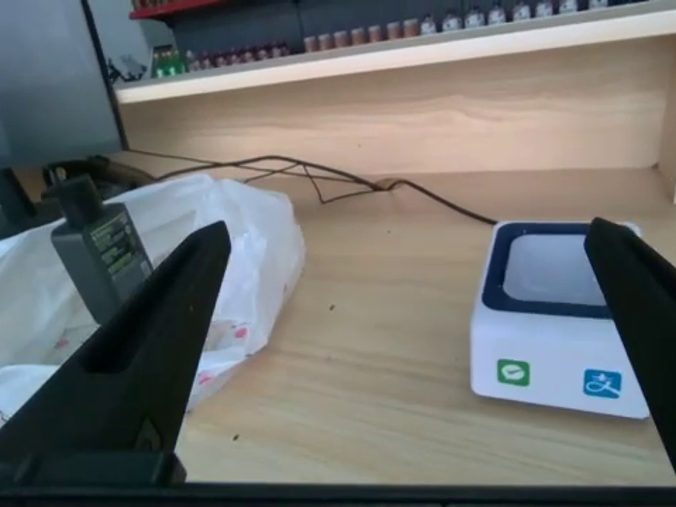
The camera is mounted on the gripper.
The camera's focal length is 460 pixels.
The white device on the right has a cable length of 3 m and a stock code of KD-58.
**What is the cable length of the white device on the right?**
3 m

**Estimate depth: the point seen at (x=564, y=324). Give it in centimeters. Leave out the unit.**
24

**What's the z-distance of pixel (x=86, y=371) from the camera? Give it in centimeters. Leave out the unit.**
8

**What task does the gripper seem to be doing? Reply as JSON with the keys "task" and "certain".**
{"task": "reaching toward items on a wooden counter, possibly to pick one up", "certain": false}

**what is distance of pixel (x=354, y=254) to the camera
Give it in centimeters. Leave out the unit.**
49

**For this image, determine the depth of pixel (x=285, y=296). Give it in centimeters. Leave out the unit.**
39

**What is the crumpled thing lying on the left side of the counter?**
A white plastic bag

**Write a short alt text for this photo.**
A black gripper faces a wooden counter holding a plastic bag and a white device, with a row of small bottles on a ledge behind.

